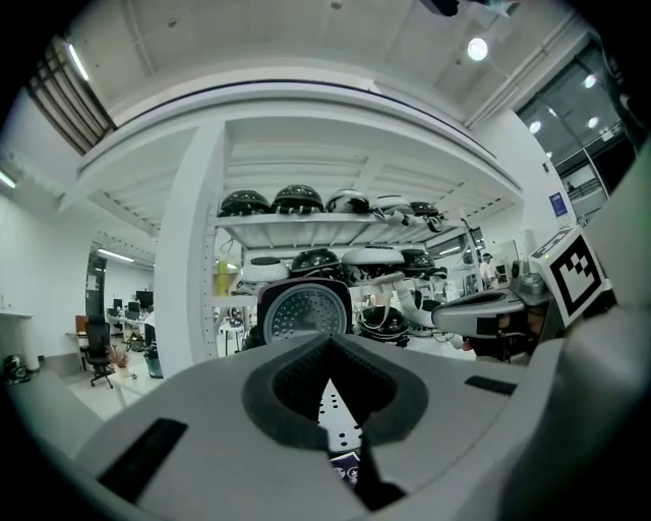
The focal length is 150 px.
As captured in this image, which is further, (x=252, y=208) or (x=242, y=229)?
(x=242, y=229)

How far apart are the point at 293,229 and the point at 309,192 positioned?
0.27 m

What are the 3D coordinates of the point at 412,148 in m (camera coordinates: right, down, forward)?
(0.812, -1.059, 1.173)

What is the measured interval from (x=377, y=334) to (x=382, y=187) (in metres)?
2.10

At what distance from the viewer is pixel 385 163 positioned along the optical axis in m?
1.67

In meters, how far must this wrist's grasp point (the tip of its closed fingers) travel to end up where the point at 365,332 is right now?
0.96

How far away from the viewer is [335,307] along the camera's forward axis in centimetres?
42.8

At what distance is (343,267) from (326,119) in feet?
3.56

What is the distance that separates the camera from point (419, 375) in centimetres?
4.8

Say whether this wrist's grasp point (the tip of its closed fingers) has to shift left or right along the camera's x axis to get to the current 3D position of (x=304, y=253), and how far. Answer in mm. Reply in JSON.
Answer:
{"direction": "left", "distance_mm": 135}

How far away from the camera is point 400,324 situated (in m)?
0.86

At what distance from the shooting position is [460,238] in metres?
4.02

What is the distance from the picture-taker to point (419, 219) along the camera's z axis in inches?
37.54

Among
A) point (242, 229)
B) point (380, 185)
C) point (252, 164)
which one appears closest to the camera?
point (242, 229)

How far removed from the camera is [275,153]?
1.41m

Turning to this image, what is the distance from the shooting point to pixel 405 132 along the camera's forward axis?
3.460 ft

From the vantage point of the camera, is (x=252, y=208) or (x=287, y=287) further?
(x=252, y=208)

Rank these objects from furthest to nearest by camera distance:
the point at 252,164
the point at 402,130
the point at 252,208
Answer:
the point at 252,164 > the point at 402,130 > the point at 252,208

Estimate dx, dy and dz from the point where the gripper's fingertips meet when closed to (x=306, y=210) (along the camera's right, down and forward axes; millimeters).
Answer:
(-117, -307, 668)

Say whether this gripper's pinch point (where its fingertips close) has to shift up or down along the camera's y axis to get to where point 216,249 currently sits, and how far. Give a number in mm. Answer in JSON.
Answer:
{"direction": "up", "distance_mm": 100}

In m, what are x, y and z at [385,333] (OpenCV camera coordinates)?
(0.346, 0.451, 0.842)

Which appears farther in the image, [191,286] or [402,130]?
[402,130]

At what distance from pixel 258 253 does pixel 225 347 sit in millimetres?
3545

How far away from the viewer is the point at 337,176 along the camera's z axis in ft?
6.15

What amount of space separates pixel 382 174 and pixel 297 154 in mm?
1163

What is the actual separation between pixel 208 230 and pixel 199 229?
4.8 centimetres

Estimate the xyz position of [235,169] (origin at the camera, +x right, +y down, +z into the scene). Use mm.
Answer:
(-1071, -1041, 1488)
